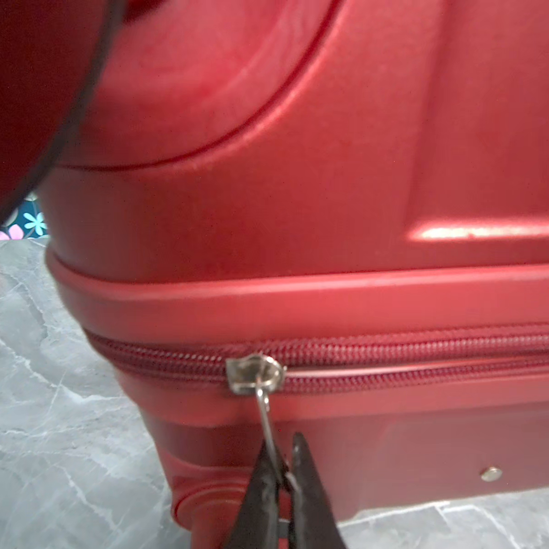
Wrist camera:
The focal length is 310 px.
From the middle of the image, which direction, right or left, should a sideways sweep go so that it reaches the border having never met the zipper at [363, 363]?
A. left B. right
A
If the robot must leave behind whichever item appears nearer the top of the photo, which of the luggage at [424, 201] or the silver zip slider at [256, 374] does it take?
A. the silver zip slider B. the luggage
A
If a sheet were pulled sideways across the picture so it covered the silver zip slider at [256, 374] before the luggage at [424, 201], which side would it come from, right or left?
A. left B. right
A
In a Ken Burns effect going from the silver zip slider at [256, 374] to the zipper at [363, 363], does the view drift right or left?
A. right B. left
A
